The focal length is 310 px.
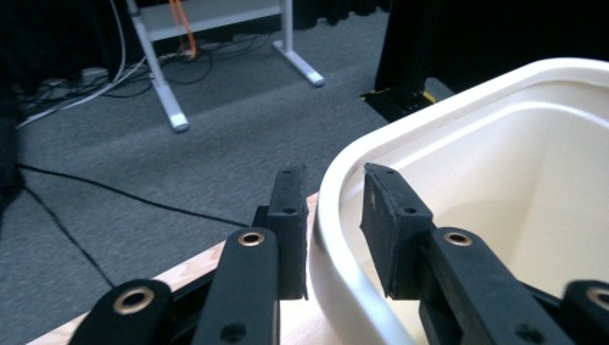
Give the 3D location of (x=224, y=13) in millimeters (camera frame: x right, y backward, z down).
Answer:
(-406, -1563, -804)

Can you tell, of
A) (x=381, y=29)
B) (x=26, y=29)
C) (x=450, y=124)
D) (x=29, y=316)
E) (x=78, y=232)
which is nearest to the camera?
(x=450, y=124)

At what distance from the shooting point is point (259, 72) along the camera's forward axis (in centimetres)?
173.8

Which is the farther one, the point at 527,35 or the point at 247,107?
the point at 247,107

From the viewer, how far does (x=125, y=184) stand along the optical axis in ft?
3.988

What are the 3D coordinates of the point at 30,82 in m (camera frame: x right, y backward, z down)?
(-1.343, -1.515, -0.443)

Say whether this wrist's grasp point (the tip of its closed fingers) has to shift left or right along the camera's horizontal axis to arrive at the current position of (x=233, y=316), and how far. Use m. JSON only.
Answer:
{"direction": "left", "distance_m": 0.021}

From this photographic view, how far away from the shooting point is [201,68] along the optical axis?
1743 mm

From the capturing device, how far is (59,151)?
1.311 m

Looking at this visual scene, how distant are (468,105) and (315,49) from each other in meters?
1.918

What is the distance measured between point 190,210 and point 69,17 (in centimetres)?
113.1

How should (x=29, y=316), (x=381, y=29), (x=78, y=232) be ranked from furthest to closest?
(x=381, y=29) > (x=78, y=232) > (x=29, y=316)

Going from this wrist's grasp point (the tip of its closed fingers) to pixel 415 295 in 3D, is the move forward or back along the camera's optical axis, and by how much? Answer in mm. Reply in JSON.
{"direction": "back", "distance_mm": 37}

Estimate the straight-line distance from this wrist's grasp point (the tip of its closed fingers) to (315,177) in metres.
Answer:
1.155

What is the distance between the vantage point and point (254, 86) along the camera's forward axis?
164.6 cm

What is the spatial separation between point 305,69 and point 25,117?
1.358m

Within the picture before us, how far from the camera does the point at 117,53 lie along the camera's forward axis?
1.547m

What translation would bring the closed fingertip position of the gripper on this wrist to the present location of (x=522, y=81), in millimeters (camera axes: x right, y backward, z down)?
(103, -48, -55)

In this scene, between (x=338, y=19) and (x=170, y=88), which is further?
(x=338, y=19)

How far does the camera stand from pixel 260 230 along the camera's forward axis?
7.3 centimetres

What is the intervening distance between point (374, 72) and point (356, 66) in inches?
4.24

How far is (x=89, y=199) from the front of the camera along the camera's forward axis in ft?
3.833

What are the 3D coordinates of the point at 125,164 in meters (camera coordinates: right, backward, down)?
(-0.741, -1.279, -0.036)

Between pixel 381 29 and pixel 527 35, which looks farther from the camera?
pixel 381 29

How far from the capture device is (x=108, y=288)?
0.962m

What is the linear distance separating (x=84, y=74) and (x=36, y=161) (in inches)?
24.02

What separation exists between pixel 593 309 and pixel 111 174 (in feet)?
4.761
